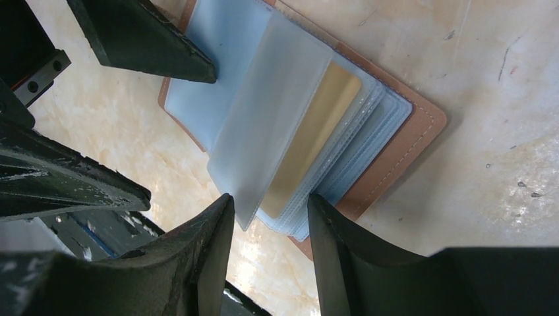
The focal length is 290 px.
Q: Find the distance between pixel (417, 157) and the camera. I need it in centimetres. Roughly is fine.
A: about 12 centimetres
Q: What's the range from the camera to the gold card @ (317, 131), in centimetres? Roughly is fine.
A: about 14 centimetres
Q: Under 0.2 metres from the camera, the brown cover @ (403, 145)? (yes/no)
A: yes
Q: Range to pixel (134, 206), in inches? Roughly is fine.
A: about 4 inches
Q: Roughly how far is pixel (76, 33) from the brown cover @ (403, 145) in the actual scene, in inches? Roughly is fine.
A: about 12 inches
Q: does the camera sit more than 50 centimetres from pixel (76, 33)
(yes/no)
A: no
